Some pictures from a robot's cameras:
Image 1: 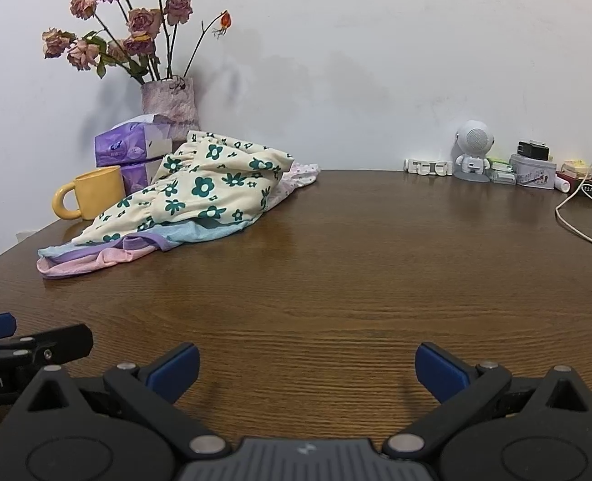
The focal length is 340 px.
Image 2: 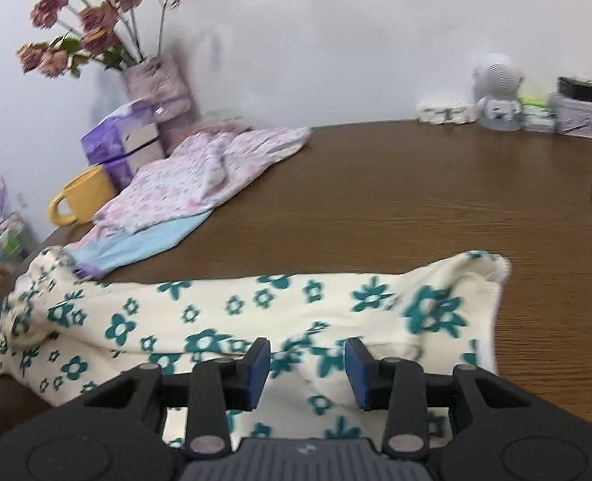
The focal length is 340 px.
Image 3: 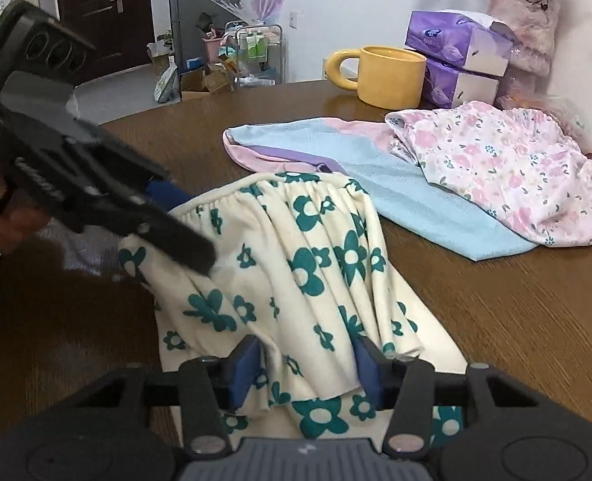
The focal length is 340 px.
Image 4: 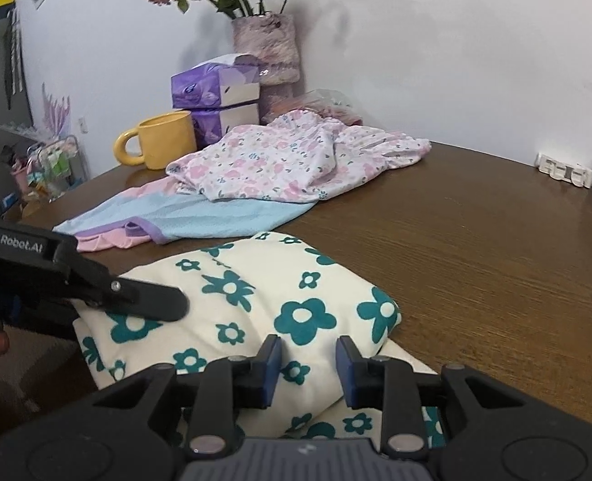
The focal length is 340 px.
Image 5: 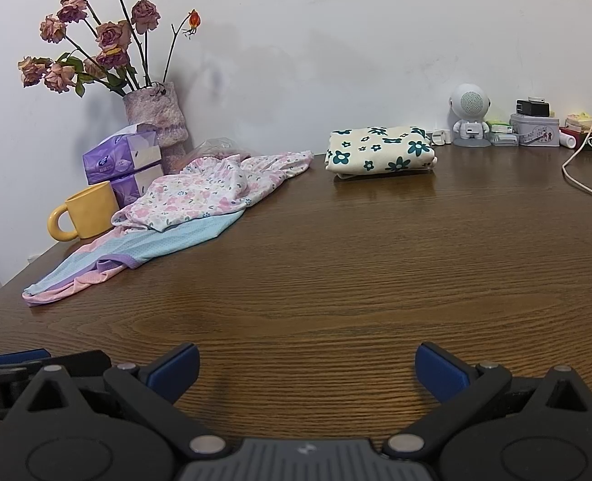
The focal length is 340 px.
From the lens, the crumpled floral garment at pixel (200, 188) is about 48.5 cm away.
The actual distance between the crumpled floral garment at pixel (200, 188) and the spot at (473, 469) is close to 48.8 cm.
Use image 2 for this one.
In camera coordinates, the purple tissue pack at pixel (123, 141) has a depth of 55.6 cm.
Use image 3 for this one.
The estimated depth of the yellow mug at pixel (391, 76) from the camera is 41.1 cm.
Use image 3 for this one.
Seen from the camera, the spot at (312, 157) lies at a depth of 30.6 cm.
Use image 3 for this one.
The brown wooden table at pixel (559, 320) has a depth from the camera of 18.9 cm.
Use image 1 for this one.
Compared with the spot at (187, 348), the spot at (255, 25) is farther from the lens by 55.2 cm.
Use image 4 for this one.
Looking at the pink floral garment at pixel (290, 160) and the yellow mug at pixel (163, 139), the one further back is the yellow mug.
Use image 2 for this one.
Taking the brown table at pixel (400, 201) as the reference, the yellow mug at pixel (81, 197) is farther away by 18.7 cm.
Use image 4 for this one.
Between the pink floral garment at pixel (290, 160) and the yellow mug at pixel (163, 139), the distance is 23.9 cm.
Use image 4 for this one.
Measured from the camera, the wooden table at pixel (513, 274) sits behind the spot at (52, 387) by 6.9 cm.
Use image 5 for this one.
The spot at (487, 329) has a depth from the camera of 17.2 cm.
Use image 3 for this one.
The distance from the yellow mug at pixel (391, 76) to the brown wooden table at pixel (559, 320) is 36.1 cm.
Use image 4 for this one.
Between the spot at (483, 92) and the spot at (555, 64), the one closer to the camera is the spot at (555, 64).
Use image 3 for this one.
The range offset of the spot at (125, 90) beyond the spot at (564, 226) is 264.2 cm.
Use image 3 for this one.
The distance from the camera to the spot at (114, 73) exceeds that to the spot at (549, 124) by 301.1 cm.
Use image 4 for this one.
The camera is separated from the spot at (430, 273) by 25.9 cm.
